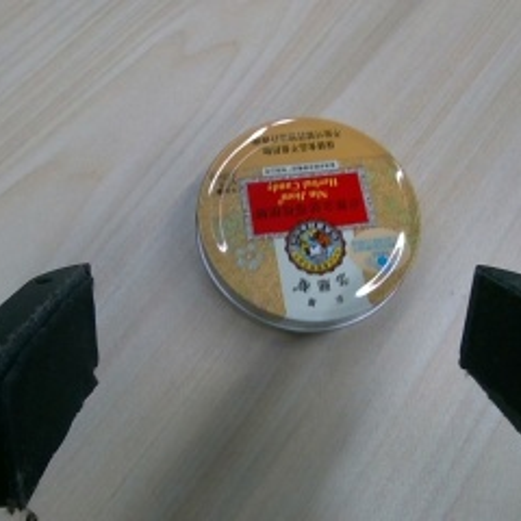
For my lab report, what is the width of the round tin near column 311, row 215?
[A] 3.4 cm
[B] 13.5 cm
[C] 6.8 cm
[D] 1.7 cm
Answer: C
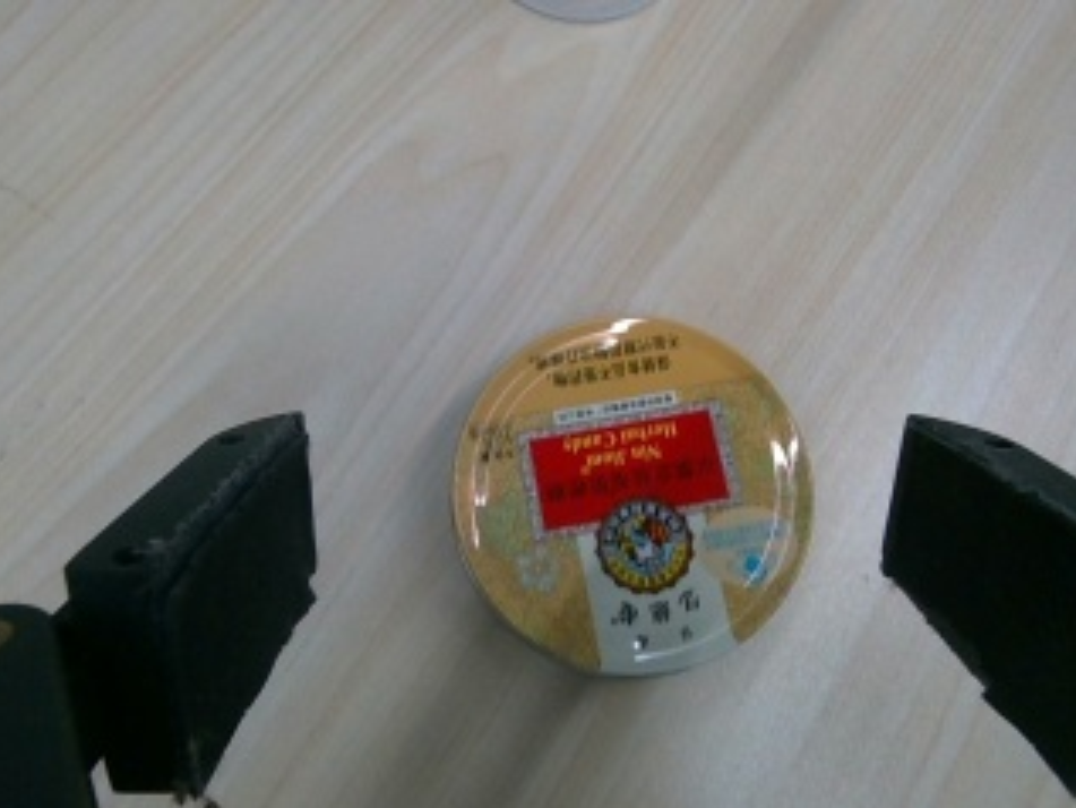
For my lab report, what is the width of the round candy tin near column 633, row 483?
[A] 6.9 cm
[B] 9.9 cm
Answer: A
